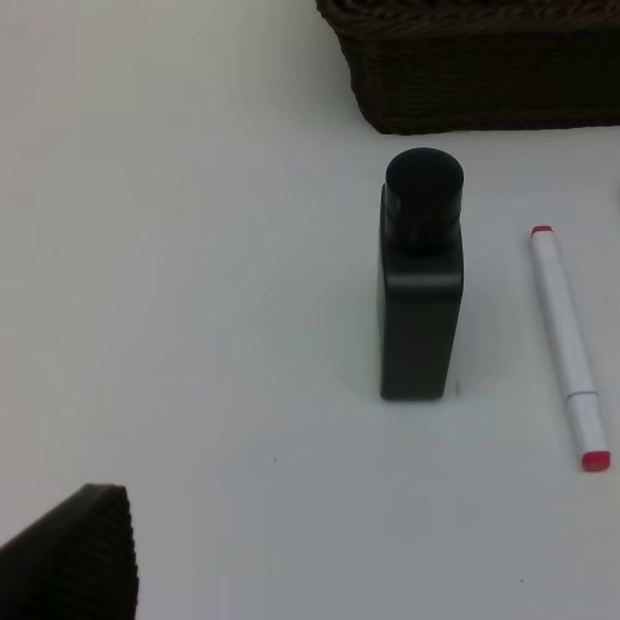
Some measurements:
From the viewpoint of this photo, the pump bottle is 33.3 centimetres away.
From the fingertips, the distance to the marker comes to 31.4 centimetres.
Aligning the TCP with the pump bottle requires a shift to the right.
